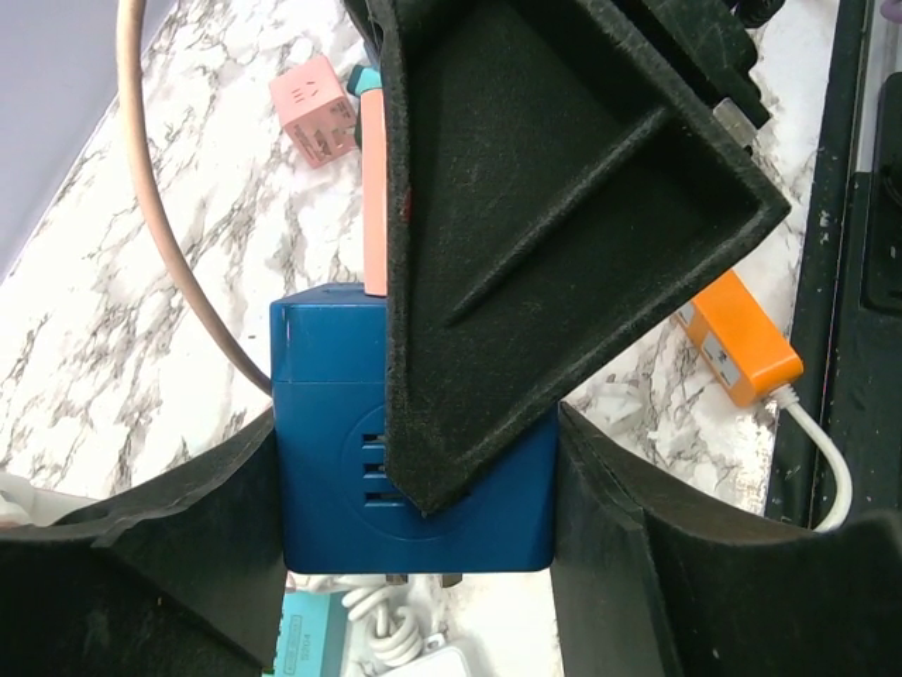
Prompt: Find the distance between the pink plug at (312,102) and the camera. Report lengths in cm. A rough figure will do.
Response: 47 centimetres

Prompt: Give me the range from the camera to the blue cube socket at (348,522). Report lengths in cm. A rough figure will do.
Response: 11 centimetres

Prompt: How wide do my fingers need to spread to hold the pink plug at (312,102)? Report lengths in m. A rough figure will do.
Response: 0.06 metres

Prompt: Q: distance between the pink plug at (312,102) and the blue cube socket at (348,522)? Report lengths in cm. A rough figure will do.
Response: 44 centimetres

